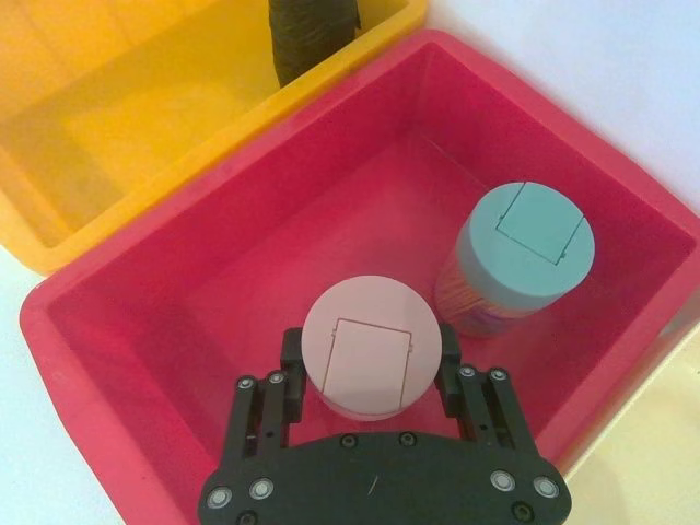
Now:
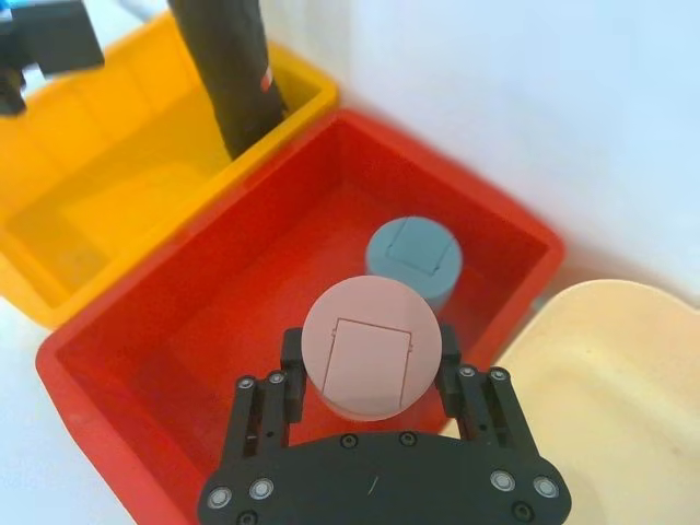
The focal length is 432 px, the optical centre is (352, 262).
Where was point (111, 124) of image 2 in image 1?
[132, 21]
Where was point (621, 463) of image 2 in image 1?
out of view
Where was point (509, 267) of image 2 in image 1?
[621, 259]
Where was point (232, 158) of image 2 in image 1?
[281, 82]
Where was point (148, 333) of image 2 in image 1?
[163, 288]
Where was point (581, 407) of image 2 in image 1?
[686, 441]
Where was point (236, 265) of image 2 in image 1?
[277, 215]
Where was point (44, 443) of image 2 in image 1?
[29, 405]
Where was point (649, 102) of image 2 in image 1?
out of view
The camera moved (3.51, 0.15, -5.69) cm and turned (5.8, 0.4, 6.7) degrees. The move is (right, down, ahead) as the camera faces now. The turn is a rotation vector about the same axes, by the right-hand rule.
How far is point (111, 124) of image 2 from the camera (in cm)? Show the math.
In image 1: (132, 21)
Lens distortion: small
Without the rotation = (132, 21) rotated by (-5.8, -0.4, -6.7) degrees = (115, 100)
Shift in y = 100 - 124 = -24 px
Pixels from centre = 100 - 262 = -162 px
Depth = (focal length · move down - pixels from centre · move ahead) / shift = (432 · 0.15 - (-162) · (-5.69)) / (-24) = (64.8 - 921.78) / (-24) = -856.98 / (-24) = 35.7 cm
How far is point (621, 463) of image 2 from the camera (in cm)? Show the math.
In image 1: out of view, so can't triangulate
Depth by eye ≈ 24.8 cm
